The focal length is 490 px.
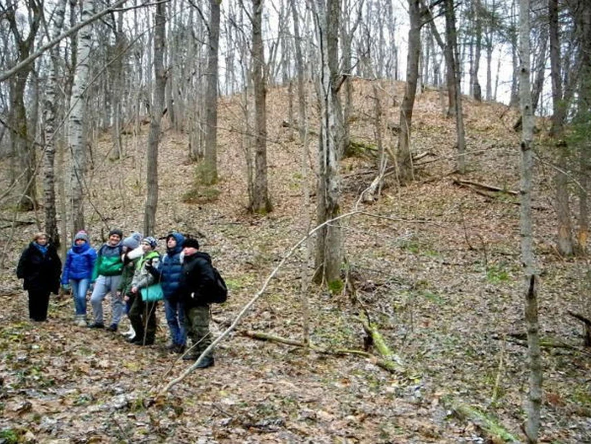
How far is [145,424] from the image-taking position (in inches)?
177

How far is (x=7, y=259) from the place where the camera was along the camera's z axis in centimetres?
1215

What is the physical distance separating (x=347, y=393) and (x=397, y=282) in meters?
5.57

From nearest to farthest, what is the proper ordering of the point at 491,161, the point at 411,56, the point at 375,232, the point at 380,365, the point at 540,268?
the point at 380,365 → the point at 540,268 → the point at 375,232 → the point at 411,56 → the point at 491,161

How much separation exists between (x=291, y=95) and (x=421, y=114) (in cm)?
843

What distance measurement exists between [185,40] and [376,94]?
25.8m

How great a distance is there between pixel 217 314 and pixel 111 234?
8.26 ft

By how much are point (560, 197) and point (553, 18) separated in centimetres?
520

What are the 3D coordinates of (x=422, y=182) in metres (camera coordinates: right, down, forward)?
(4.79, -1.48, 18.58)

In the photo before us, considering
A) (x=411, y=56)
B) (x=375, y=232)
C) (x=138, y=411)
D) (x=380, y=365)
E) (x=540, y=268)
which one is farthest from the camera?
(x=411, y=56)

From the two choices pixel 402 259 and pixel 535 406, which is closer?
pixel 535 406

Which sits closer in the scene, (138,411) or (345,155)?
(138,411)

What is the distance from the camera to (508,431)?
5625mm

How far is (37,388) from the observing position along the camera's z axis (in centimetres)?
503

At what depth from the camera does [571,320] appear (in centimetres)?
998

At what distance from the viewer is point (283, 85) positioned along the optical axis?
134ft

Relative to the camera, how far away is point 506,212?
16.2 meters

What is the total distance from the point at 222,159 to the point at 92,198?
770cm

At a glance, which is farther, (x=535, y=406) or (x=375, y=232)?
(x=375, y=232)

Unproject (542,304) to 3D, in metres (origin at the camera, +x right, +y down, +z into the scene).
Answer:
(5.32, 1.78, 10.63)

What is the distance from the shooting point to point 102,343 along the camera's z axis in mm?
7037

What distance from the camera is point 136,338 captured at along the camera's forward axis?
7457 mm

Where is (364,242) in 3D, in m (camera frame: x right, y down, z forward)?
(2.01, 0.59, 14.26)
